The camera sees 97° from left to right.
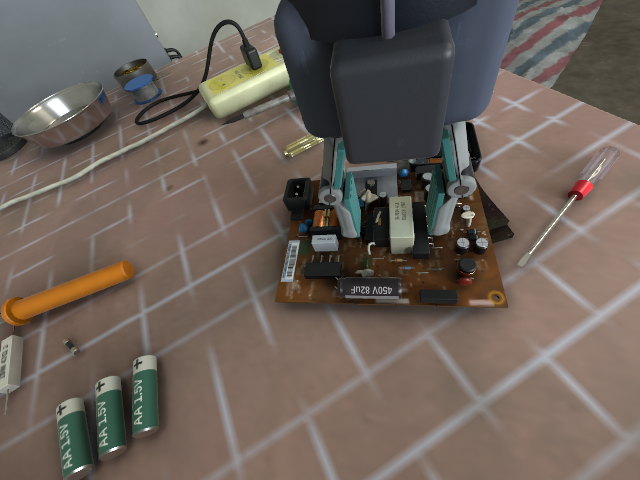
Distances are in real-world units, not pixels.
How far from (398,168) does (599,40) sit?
2.155 metres

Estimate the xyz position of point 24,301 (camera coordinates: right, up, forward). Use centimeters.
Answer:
(-25.8, -5.4, 24.8)

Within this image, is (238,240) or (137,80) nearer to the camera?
(238,240)

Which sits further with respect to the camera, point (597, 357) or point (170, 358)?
point (170, 358)

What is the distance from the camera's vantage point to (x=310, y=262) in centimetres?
21.2

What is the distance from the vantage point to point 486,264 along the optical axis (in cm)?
18.7

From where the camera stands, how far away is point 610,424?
0.460 ft

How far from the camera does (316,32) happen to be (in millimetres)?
84

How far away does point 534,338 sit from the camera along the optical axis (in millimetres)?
168

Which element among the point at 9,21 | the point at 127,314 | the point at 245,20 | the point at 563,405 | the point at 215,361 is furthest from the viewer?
the point at 245,20

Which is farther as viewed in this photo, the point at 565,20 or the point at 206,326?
the point at 565,20

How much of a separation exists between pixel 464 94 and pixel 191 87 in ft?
1.719

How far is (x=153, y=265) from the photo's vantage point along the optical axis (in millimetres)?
270

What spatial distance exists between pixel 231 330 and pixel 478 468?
0.169 m

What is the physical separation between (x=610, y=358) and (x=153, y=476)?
0.270 meters

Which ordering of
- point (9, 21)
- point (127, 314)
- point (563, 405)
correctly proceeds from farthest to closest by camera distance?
point (9, 21), point (127, 314), point (563, 405)

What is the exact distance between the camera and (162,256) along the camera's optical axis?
274 mm

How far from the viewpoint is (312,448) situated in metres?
0.161

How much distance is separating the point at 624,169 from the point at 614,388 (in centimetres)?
17.1

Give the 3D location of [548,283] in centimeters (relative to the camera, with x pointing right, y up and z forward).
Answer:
(14.8, -2.8, 18.4)

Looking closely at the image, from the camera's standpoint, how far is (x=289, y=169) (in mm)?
307

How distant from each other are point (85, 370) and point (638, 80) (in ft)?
6.984

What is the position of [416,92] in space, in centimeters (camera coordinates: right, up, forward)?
(2.6, 4.0, 7.7)
